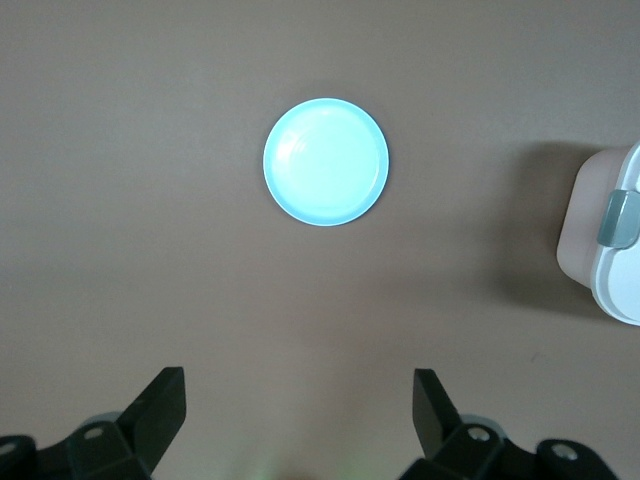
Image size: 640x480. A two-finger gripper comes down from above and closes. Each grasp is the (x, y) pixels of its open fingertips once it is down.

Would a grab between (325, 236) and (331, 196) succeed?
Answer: Yes

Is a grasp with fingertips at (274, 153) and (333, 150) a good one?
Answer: No

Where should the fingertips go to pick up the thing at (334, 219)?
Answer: [[262, 155], [319, 149]]

